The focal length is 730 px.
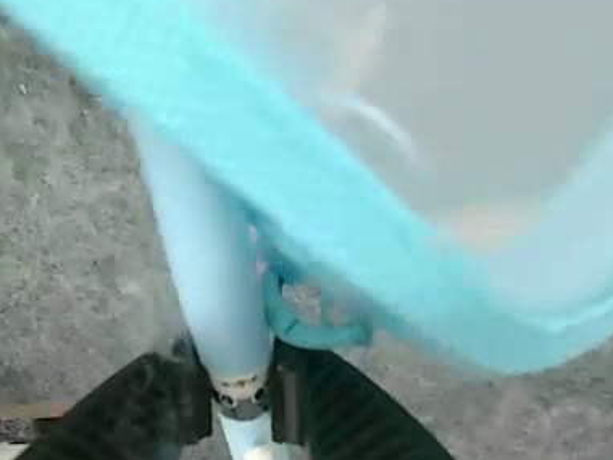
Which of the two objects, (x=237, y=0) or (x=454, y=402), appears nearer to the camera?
(x=237, y=0)

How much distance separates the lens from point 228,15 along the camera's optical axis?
0.527ft

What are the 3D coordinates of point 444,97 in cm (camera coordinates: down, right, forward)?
(-3.0, 3.2, 16.8)

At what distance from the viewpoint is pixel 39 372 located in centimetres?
23.7

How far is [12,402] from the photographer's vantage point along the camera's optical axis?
0.805 ft

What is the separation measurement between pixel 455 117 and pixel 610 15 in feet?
0.126

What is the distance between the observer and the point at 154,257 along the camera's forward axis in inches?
8.27

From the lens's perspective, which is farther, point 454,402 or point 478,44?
point 454,402

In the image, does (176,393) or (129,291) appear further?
(129,291)

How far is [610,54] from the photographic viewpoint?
0.162 meters

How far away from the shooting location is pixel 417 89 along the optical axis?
0.549 ft

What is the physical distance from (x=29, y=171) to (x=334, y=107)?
87mm

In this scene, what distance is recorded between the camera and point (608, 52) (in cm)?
16.2

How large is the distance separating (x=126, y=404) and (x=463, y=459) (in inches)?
6.70

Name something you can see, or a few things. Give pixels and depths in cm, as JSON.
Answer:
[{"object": "pen", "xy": [202, 268], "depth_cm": 10.6}]

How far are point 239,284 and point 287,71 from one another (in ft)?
0.237

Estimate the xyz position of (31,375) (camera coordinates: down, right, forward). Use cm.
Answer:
(4.8, -9.0, 23.8)

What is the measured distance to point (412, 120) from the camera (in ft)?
0.559
